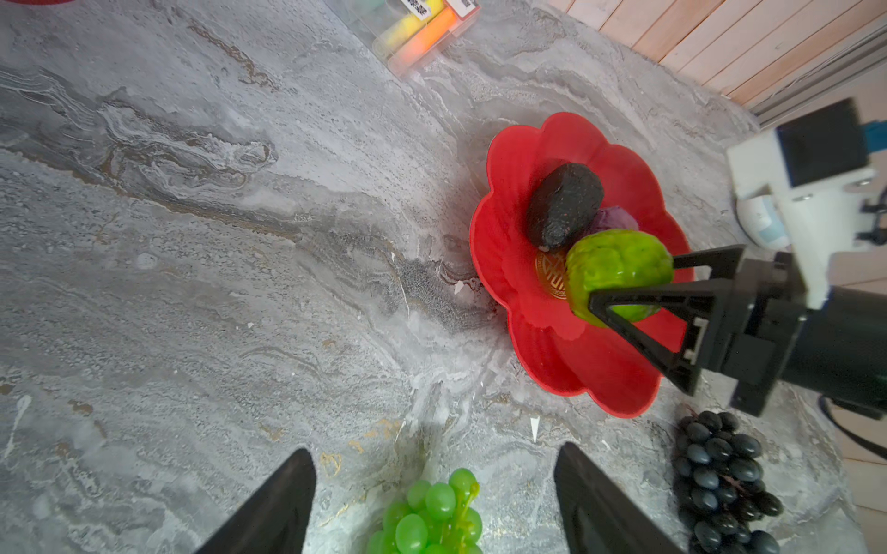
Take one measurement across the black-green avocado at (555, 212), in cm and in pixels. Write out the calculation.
Physical size ≈ 7.8 cm
Opposite edges: (531, 242), (592, 171)
Size in the image = √((592 − 531)² + (242 − 171)²) = 94 px
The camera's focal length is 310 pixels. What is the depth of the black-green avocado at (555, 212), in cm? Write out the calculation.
Depth = focal length × physical size / size in the image = 310 × 7.8 / 94 = 25.7 cm
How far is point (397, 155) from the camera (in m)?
0.273
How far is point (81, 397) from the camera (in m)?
0.169
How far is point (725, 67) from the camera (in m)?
0.511
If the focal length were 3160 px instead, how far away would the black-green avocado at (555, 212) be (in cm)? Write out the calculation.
Depth = focal length × physical size / size in the image = 3160 × 7.8 / 94 = 262.2 cm
